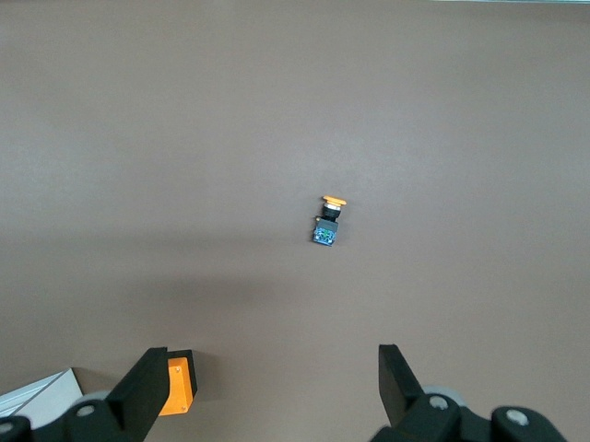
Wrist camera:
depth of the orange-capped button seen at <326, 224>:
57 cm
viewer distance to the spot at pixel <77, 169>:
59 cm
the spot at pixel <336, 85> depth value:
58 cm
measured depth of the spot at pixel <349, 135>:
59 cm
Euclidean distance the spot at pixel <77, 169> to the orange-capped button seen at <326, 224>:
42 cm
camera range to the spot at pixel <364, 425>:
63 cm
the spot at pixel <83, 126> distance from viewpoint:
58 cm
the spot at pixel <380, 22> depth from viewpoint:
58 cm
